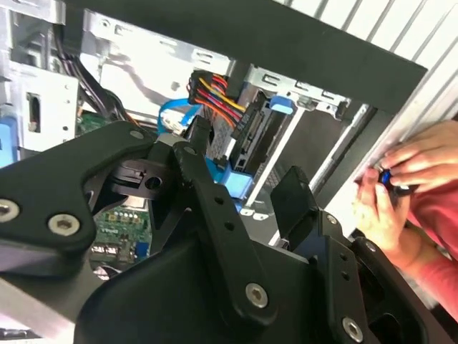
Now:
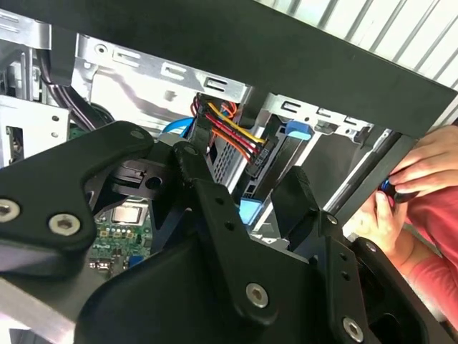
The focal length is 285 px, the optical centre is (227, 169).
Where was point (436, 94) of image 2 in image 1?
[406, 71]
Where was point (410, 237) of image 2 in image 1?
[416, 237]
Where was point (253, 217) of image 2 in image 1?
[244, 191]
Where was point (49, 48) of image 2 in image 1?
[63, 23]
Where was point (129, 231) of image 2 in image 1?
[136, 217]
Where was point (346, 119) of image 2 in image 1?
[323, 93]
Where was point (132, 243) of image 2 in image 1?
[139, 229]
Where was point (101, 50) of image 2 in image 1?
[104, 24]
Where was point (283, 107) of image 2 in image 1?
[264, 79]
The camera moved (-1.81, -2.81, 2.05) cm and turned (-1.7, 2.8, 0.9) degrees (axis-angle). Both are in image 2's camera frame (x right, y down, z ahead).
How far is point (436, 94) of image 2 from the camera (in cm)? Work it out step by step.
Same point in image 1: (406, 71)
Lens distortion: small
Without the rotation = (406, 71) rotated by (1.7, -2.8, -0.9) degrees = (387, 62)
Shift in x = 387 - 436 = -49 px
Pixels from centre = 387 - 227 = 160 px
Depth = (focal length * move right - pixels from centre * move ahead) / shift = (285 * (-1.81) - 160 * 2.05) / (-49) = (-515.85 - 328) / (-49) = -843.85 / (-49) = 17.2 cm
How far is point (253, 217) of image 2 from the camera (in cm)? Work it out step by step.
Same point in image 1: (244, 191)
Lens distortion: small
Without the rotation = (244, 191) rotated by (1.7, -2.8, -0.9) degrees = (230, 182)
Shift in y = 182 - 217 = -35 px
Pixels from centre = 182 - 169 = 13 px
Depth = (focal length * move down - pixels from centre * move ahead) / shift = (285 * (-2.81) - 13 * 2.05) / (-35) = (-800.85 - 26.65) / (-35) = -827.5 / (-35) = 23.6 cm
